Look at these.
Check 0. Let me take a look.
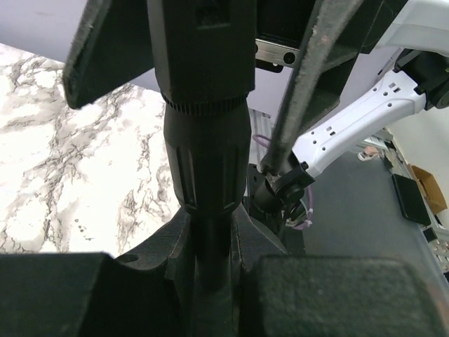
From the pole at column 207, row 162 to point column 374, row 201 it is 0.757 metres.
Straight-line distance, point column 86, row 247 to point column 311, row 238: 0.410 metres.
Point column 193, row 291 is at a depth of 0.104 metres.
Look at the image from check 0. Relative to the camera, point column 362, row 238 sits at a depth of 0.615 metres.
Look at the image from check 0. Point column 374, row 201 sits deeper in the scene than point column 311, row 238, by 0.164 metres.
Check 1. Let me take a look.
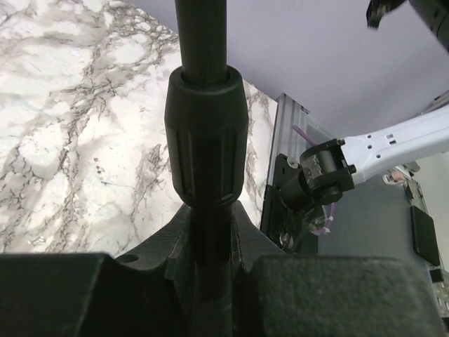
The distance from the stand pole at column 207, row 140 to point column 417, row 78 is 0.711 metres.
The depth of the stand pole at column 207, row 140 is 0.075 metres.
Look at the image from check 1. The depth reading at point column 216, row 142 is 0.075 metres.
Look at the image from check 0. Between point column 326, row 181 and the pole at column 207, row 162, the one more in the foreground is the pole at column 207, row 162.
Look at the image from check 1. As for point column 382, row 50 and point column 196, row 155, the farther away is point column 382, row 50.
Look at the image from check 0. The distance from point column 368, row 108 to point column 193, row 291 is 0.400 metres.
